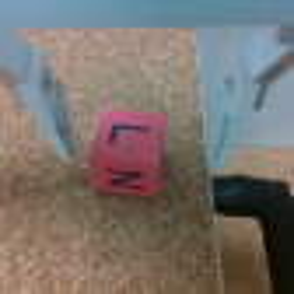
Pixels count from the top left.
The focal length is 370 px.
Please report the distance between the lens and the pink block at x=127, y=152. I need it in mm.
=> 183 mm
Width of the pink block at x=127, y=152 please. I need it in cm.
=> 3.5 cm
